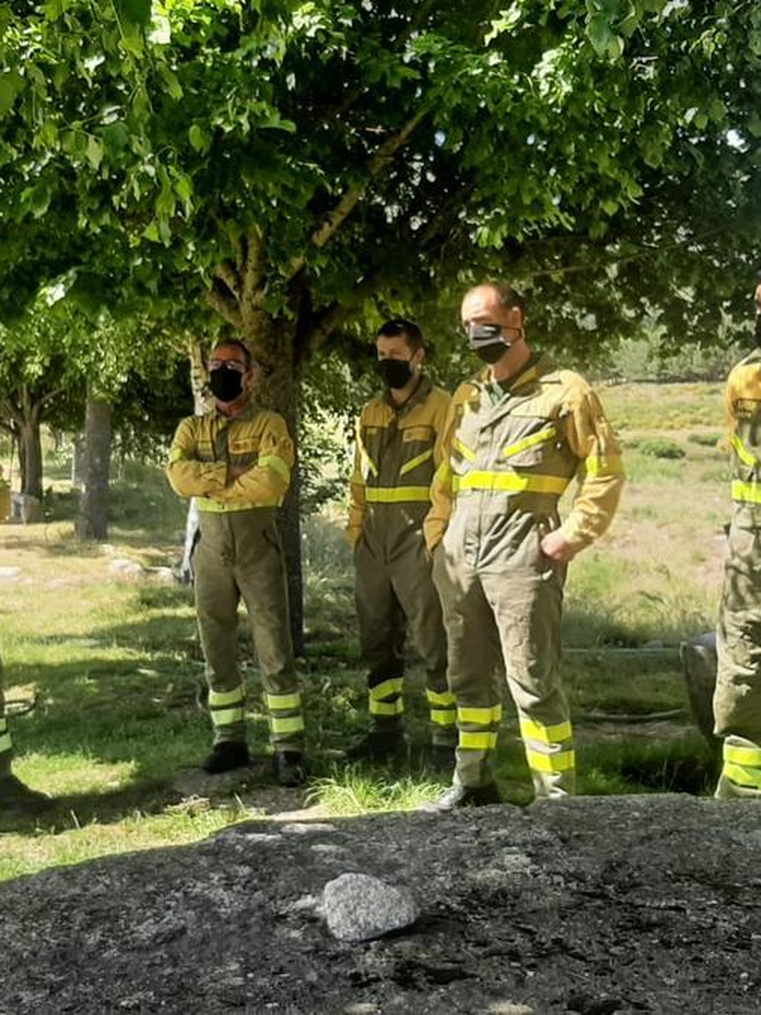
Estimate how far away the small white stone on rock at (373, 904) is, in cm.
224.2
